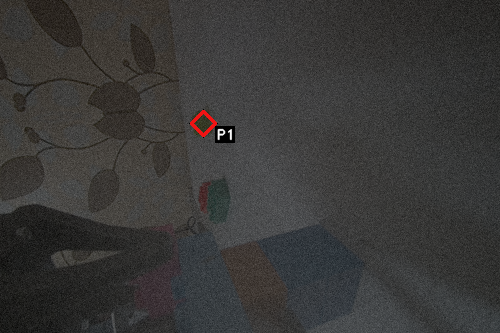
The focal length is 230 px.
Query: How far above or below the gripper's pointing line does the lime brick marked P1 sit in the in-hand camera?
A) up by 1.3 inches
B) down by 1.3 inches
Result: A)
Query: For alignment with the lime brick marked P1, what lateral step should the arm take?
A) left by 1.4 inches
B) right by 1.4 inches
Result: A)
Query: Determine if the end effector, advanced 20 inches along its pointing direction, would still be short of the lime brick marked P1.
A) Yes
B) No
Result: B)
